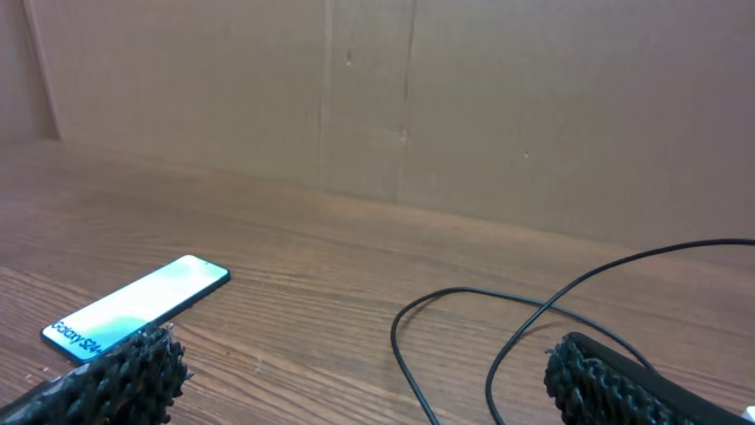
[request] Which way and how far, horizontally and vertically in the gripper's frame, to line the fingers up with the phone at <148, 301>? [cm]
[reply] 23.1 to the left / 17.3 down
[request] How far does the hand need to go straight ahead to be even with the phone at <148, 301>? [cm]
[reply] 23.9
